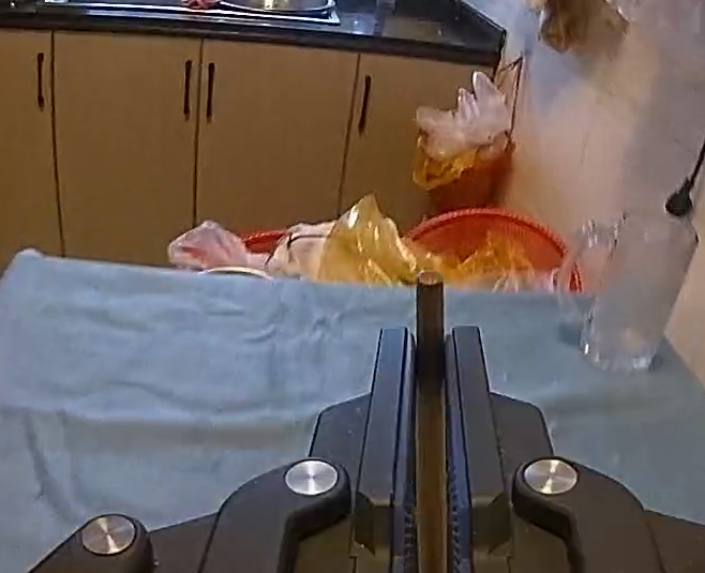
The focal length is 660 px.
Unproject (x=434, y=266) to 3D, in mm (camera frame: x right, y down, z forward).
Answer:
(133, -33, 1073)

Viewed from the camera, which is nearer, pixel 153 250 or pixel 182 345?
pixel 182 345

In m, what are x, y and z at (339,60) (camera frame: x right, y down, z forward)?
(-0.037, -0.524, 1.476)

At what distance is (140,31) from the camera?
4.540ft

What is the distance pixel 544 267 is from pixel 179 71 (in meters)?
0.945

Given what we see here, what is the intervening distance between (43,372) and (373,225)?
600 millimetres

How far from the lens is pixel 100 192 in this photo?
1594mm

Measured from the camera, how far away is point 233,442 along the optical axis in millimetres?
499

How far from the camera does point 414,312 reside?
679 millimetres

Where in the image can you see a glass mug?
[624, 299]

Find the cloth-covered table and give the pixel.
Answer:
(115,406)

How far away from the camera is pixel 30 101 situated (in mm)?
1437

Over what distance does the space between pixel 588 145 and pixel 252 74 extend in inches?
31.50

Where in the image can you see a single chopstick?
(431,534)

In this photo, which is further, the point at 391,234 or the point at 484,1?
the point at 484,1

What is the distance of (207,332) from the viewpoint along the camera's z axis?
1.988ft

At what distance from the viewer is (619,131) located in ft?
3.200

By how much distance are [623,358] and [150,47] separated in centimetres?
124.2

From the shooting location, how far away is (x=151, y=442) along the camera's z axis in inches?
19.02

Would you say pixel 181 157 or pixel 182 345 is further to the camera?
pixel 181 157
